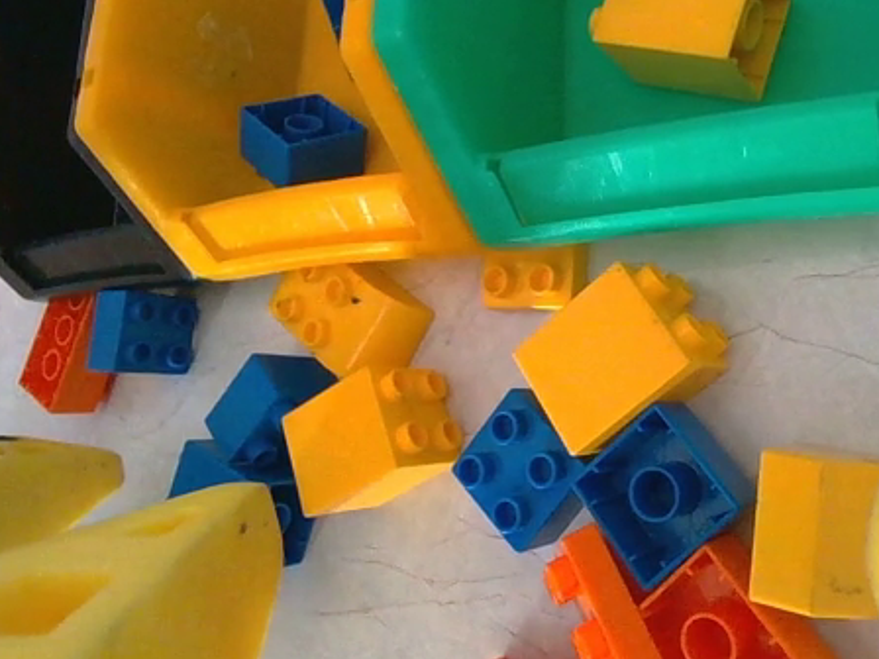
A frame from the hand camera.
What's the gripper-frame vertical offset between the gripper's line and the green bin at (724, 179)?
Answer:
0.2 inches up.
How far sideways, vertically and forward or back is the yellow-orange bin at (195, 12) from the tool tip?
Answer:
5.1 inches to the left, then 0.9 inches up, then 8.1 inches forward.
How far do the fingertips need to slide left or right to match up with the green bin at (724, 179)?
Answer:
1.4 inches to the right.
remaining end effector advance to the green bin at (724, 179)?
Answer:
Around 3.7 inches.
